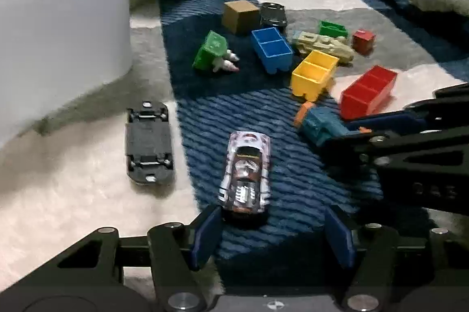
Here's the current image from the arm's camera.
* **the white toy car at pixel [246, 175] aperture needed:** 2.6 centimetres
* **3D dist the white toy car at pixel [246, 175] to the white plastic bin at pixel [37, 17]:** 17.3 centimetres
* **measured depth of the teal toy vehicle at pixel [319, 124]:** 20.0 centimetres
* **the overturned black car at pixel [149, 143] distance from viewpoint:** 17.8 centimetres
